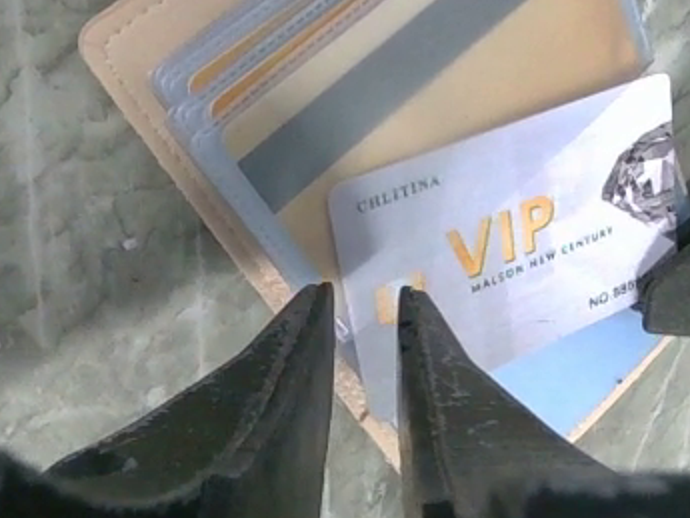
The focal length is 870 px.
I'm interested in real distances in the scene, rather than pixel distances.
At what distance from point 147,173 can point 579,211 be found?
0.304 feet

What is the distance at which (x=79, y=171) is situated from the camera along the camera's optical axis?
15.0 cm

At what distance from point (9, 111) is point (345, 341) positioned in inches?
2.97

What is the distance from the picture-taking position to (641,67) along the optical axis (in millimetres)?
181

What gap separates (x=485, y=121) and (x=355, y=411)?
0.236ft

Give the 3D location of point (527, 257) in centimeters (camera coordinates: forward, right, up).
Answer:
(18.6, 4.0, 0.1)

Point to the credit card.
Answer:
(515, 247)

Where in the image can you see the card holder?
(435, 17)

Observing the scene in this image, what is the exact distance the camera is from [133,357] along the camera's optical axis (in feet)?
0.550

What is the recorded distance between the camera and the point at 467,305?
18.3cm

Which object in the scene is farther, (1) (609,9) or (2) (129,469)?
(1) (609,9)

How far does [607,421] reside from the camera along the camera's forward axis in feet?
0.807

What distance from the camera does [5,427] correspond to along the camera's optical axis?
161 mm

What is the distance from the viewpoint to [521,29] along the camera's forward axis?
16.0 cm

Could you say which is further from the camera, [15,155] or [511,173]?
[511,173]

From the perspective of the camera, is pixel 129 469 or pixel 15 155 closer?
pixel 129 469

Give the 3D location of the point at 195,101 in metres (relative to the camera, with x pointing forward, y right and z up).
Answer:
(0.137, -0.024, 0.025)

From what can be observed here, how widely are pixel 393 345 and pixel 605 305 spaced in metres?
0.056

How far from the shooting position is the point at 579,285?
196 mm
